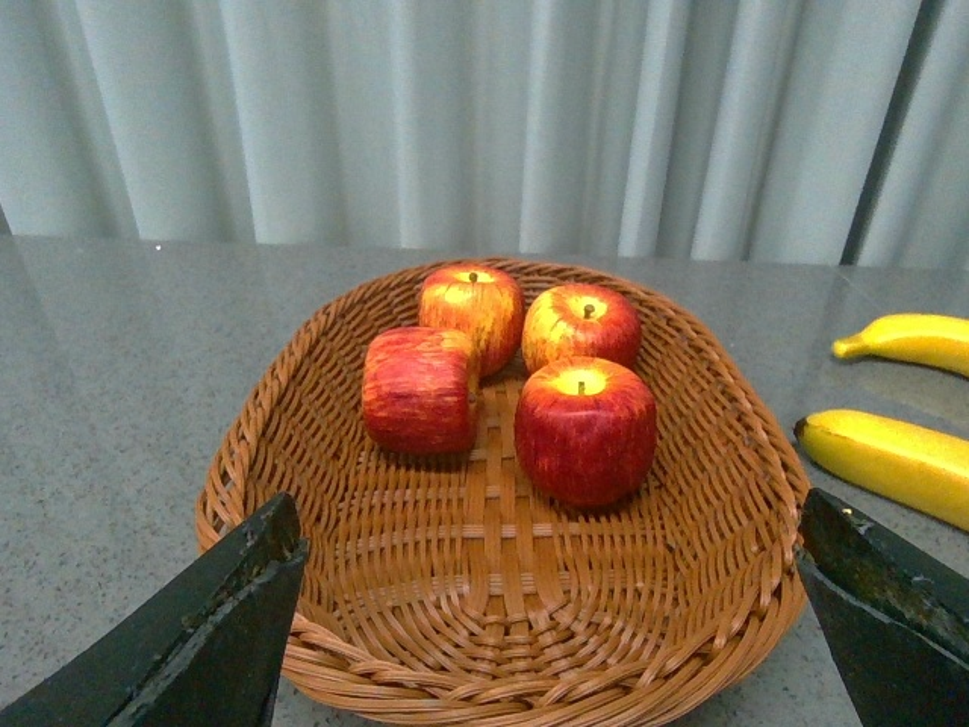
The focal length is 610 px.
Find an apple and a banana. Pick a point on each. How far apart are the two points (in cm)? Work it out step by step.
Apple: at (586, 409), depth ~ 26.3 cm
Banana: at (913, 465), depth ~ 31.0 cm
Difference in the image plane ~ 18.1 cm
Depth difference = 31.0 - 26.3 = 4.7 cm
Straight-line distance = sqrt(difference in the image plane**2 + depth difference**2) = sqrt(18.1**2 + 4.7**2) = 18.7 cm
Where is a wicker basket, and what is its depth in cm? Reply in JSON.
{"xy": [465, 602], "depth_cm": 25.2}
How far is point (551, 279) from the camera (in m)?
0.43
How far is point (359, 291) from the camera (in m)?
0.40
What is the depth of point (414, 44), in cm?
57.2
